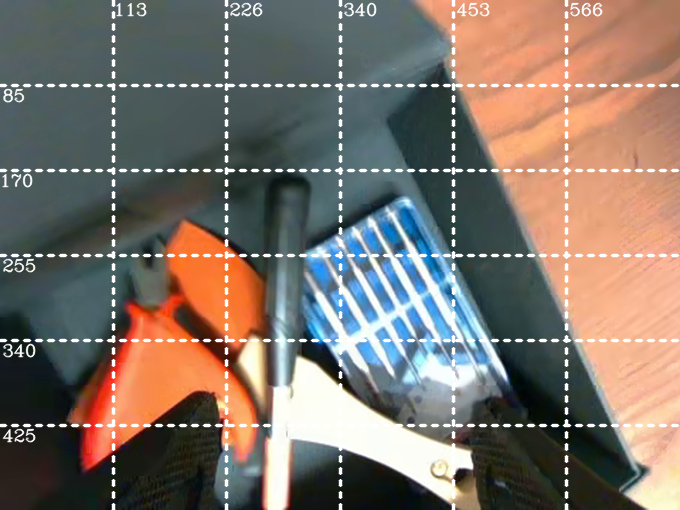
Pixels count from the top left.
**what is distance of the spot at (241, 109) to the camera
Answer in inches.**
around 5.8 inches

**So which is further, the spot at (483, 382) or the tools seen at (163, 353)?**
the spot at (483, 382)

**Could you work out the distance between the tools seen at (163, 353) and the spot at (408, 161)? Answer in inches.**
around 5.7 inches

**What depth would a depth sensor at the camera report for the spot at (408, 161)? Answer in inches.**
around 9.2 inches

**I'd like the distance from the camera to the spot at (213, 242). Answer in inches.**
around 8.2 inches

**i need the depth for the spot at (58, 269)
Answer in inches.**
around 6.7 inches

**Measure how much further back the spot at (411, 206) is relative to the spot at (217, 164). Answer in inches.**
around 3.3 inches

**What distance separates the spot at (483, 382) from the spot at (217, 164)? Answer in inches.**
around 6.9 inches

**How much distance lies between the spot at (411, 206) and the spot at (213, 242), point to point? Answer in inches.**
around 3.9 inches

